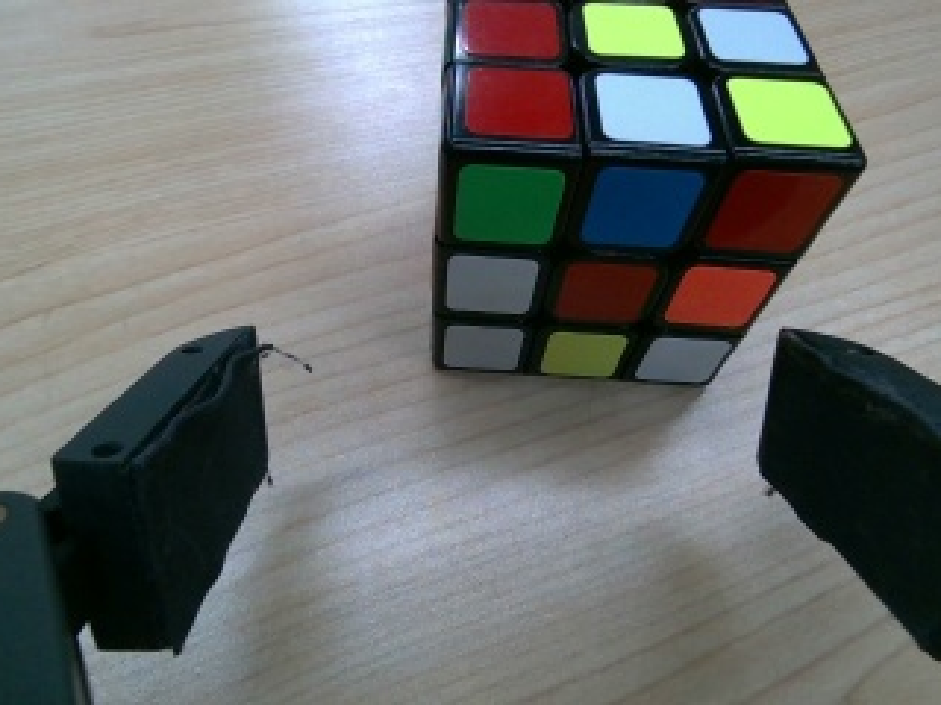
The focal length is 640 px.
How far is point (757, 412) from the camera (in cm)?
12.6
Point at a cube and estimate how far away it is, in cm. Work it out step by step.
Location: (636, 189)
Endpoints: (438, 180), (841, 197)
Size in pixels = √((841 − 438)² + (197 − 180)²) = 403 px
Real size ≈ 4.9 cm
Distance from the camera = focal length × real size / size in pixels = 640 × 4.9 / 403 = 7.8 cm
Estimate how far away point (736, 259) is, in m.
0.086
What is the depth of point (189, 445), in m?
0.070
